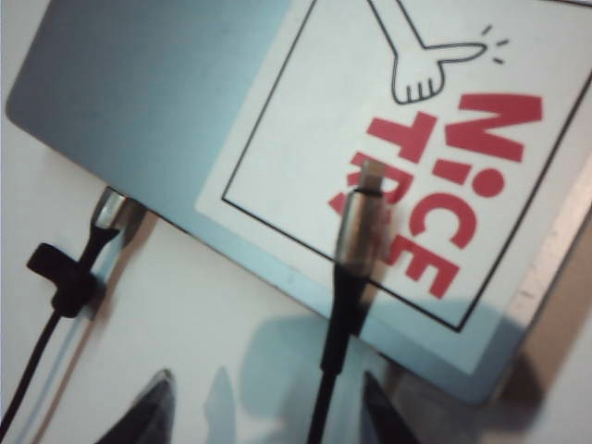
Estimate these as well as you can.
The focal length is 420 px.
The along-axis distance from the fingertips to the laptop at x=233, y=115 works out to 6.6 centimeters.
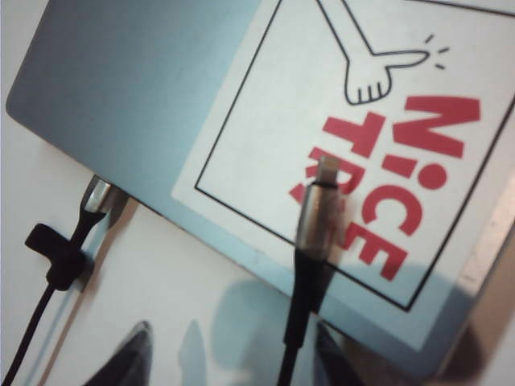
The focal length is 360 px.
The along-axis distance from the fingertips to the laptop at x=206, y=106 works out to 6.3 centimeters.
